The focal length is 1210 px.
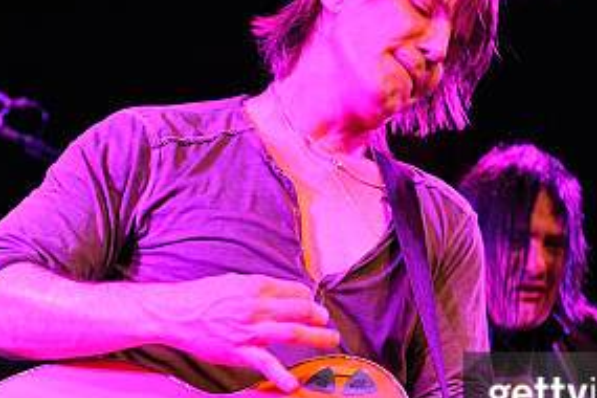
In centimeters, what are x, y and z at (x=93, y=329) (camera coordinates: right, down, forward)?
(-36, 23, 215)

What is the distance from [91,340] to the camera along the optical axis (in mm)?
2158

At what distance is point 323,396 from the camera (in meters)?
2.20

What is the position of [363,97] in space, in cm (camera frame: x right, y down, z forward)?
(14, -22, 269)

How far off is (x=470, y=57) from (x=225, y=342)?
1.26 metres

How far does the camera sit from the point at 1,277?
223 cm

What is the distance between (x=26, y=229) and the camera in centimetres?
239

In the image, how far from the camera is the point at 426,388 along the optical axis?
2.61m

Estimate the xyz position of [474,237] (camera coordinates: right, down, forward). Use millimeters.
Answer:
(415, 91, 2845)

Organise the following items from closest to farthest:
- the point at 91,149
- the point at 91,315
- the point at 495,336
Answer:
the point at 91,315 → the point at 91,149 → the point at 495,336

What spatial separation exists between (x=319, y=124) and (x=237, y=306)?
0.82 m

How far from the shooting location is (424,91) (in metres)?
2.74

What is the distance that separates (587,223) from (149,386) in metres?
5.34

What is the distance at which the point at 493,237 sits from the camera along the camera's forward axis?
14.6ft

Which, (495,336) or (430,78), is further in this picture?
(495,336)

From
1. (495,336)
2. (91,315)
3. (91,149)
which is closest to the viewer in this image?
(91,315)

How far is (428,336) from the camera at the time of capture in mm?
2552

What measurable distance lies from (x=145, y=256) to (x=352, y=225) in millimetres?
456

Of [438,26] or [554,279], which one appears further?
[554,279]

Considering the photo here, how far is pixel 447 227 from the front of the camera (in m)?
2.77

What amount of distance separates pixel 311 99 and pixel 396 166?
0.25 meters

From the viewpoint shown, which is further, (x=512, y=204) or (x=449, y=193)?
(x=512, y=204)

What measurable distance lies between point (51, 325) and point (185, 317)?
26 cm
